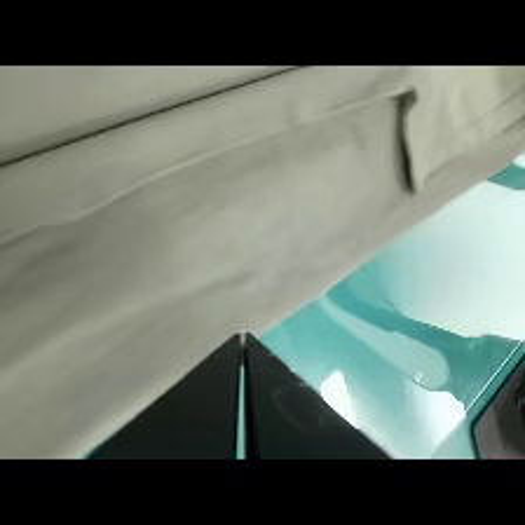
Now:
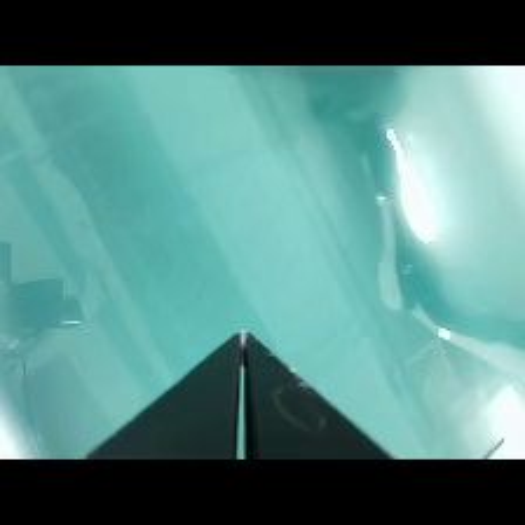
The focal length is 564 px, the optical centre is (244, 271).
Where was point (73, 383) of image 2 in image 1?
out of view
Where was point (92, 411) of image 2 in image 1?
out of view
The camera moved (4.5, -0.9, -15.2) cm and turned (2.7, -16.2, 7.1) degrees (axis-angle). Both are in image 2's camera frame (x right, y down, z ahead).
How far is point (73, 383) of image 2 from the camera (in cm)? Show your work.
Match in image 1: out of view, so can't triangulate
Depth by eye ≈ 41.8 cm
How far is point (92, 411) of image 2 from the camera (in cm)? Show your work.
Match in image 1: out of view, so can't triangulate
Depth by eye ≈ 42.2 cm
